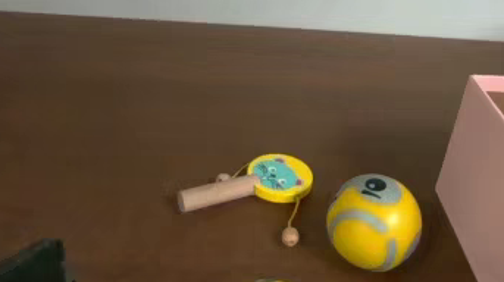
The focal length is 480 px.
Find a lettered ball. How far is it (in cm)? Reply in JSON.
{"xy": [375, 216], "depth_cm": 27.3}
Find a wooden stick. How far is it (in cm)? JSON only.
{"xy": [202, 196], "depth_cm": 32.5}
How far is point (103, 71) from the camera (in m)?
0.48
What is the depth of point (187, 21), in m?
0.61
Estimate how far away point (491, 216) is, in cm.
29.6
